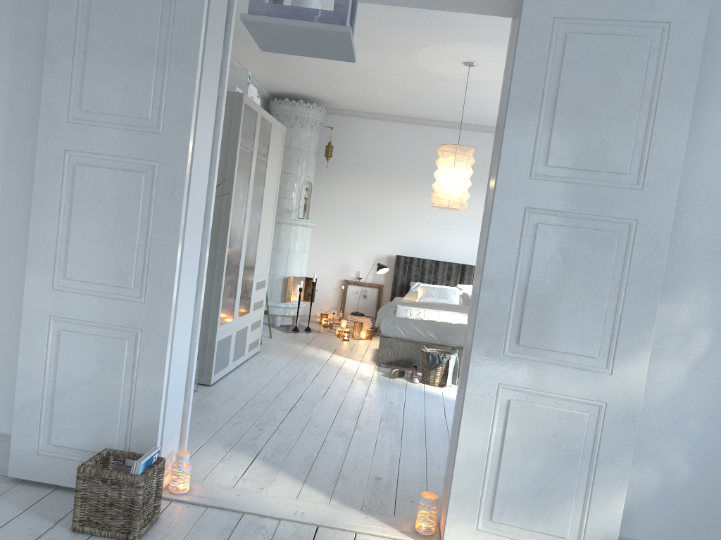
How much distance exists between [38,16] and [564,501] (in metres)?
3.00

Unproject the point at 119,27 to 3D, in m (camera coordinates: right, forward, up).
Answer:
(-1.00, 2.59, 1.05)

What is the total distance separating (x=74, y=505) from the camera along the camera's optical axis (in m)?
2.43

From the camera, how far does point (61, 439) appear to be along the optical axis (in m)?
2.74

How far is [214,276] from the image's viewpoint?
15.1ft

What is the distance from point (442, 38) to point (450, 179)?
1.11 m

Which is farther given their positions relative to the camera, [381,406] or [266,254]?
[266,254]

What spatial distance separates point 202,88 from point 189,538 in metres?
1.87

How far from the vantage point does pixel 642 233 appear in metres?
2.37

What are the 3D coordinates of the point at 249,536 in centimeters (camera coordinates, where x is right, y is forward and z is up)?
(-46, 258, -105)

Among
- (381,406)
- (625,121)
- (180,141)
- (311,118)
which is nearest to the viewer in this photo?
(625,121)

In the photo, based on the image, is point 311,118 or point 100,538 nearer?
point 100,538

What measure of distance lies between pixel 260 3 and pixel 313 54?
0.21 metres

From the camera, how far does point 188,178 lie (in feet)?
8.63

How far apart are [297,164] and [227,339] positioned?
10.6ft

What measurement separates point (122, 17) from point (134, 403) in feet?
5.32

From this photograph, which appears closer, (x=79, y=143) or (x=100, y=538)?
(x=100, y=538)

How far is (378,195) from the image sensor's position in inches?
322

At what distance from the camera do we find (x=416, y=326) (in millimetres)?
6050

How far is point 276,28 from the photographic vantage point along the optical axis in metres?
1.30

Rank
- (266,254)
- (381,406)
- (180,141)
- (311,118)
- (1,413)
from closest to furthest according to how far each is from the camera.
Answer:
(180,141)
(1,413)
(381,406)
(266,254)
(311,118)

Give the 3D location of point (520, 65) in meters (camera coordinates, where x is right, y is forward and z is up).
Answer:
(0.63, 2.45, 0.85)

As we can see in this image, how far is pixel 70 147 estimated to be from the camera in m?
2.64
